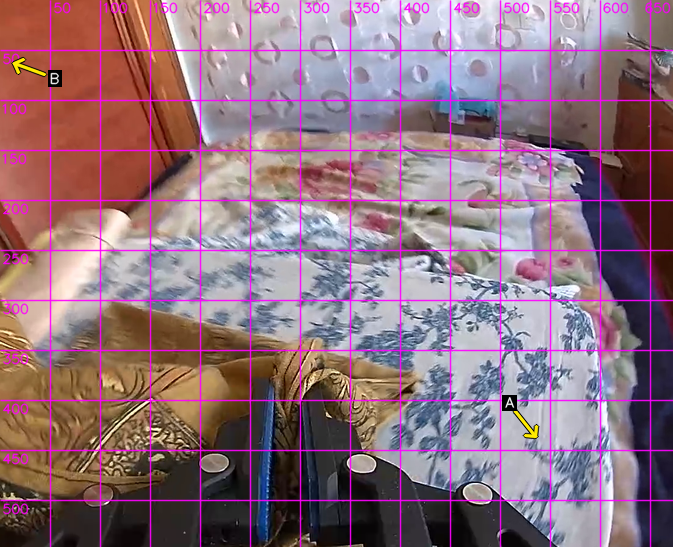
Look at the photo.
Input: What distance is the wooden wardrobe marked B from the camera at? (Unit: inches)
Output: roughly 24.0 inches
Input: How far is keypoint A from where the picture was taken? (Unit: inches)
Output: roughly 9.5 inches
